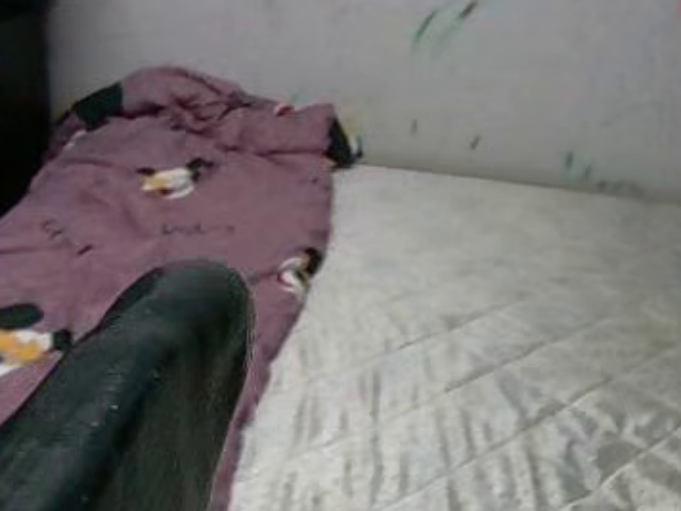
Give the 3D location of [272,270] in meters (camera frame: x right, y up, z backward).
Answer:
(-0.082, -0.019, -0.980)

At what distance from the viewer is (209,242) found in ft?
3.387

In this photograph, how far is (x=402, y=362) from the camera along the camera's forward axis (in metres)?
0.860

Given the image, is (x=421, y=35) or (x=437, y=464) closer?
(x=437, y=464)

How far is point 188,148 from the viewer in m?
1.289

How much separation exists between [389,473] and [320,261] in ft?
1.360

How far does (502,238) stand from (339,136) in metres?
0.366

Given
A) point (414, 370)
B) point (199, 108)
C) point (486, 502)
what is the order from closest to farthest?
1. point (486, 502)
2. point (414, 370)
3. point (199, 108)

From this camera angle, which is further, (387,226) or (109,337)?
(387,226)

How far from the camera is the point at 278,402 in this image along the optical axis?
0.781m

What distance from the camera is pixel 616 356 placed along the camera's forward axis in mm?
903

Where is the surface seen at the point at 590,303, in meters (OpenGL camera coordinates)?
(0.339, -0.065, -1.023)

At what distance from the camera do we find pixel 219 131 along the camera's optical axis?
1.358m

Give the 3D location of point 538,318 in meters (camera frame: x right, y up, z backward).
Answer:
(0.253, -0.081, -0.973)

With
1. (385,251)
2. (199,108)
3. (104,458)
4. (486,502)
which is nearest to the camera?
(104,458)

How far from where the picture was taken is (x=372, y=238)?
1160 millimetres

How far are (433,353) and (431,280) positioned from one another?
18.5cm

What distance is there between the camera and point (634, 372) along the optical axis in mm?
874

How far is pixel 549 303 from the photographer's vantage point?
101.4 cm

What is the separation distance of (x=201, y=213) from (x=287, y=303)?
0.243 meters

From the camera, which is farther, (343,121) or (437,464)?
(343,121)

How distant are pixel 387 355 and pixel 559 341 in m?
0.221

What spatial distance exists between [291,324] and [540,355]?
0.963 feet
